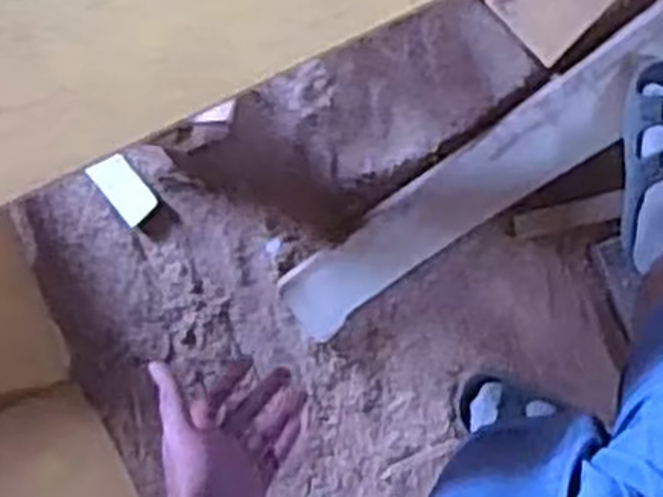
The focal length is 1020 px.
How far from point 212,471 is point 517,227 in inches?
31.85

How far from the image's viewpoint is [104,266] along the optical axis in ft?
5.024

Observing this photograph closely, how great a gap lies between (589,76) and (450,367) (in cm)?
45.0

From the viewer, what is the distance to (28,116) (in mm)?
764

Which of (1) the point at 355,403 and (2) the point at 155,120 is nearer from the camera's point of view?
(2) the point at 155,120

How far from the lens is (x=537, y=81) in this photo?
4.606 feet

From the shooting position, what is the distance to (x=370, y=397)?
1.495 meters

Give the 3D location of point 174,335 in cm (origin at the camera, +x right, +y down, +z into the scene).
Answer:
(-23.2, 13.0, 152.9)

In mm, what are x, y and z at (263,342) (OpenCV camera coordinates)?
(-99, 140, 1509)

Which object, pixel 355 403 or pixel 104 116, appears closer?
pixel 104 116

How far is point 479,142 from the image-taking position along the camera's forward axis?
4.648 feet

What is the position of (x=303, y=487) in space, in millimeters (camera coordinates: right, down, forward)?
(-42, 358, 1517)

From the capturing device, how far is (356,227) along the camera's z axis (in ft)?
4.799

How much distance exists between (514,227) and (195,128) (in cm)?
48.6

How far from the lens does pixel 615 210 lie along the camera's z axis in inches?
55.30

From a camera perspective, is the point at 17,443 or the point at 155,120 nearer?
the point at 155,120

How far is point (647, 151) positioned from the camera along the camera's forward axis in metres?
1.336

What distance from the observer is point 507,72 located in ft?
4.614

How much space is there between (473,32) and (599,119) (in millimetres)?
207

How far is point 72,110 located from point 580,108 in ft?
2.715

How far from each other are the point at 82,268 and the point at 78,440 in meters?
0.254
